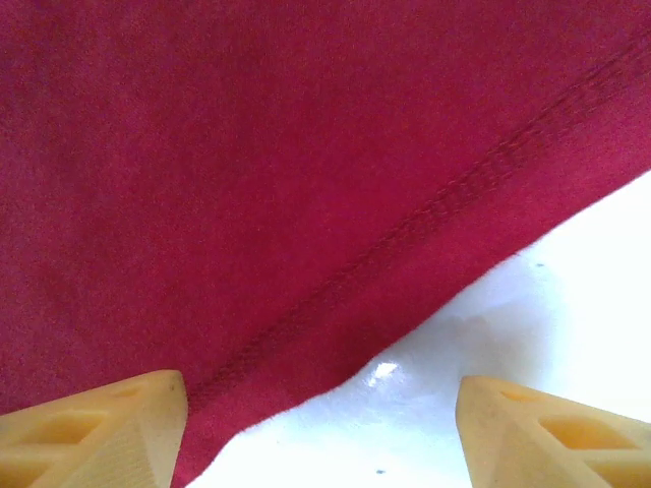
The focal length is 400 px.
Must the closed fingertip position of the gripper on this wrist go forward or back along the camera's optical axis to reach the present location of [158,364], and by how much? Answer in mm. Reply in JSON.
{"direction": "forward", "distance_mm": 25}

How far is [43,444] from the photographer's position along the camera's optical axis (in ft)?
0.202

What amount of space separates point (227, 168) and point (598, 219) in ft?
0.273

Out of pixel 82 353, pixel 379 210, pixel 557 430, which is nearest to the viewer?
pixel 557 430

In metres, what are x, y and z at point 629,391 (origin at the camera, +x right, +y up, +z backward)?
(0.070, -0.033, -0.090)

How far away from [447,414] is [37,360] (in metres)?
0.130

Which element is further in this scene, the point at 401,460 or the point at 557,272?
the point at 401,460

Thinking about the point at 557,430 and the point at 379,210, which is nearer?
the point at 557,430

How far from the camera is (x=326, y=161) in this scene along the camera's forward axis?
0.093m

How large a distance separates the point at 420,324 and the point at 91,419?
0.237 feet

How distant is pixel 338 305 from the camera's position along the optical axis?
10.1 cm

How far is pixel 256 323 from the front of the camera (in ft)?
0.352

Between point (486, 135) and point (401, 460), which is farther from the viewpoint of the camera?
point (401, 460)

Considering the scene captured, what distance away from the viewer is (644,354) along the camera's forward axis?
3.42 inches

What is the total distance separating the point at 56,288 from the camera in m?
0.120

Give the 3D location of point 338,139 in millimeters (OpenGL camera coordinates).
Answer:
(4, 24, -91)

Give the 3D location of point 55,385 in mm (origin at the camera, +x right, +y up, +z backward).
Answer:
(-88, -46, -132)

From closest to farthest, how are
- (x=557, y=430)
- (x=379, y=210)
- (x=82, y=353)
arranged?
1. (x=557, y=430)
2. (x=379, y=210)
3. (x=82, y=353)

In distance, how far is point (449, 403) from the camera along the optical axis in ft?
0.331

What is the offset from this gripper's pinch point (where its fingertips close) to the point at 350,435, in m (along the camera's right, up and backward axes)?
(0.008, -0.018, -0.016)

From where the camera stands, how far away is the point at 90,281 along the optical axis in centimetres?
11.6

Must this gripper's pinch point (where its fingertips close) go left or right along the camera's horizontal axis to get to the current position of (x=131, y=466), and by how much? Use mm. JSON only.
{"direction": "left", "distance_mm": 34}

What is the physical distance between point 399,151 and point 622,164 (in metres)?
0.044

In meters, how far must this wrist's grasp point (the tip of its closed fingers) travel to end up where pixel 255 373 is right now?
0.026

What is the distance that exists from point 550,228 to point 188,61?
90mm

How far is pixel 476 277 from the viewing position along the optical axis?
91 millimetres

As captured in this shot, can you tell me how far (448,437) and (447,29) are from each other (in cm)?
9.7
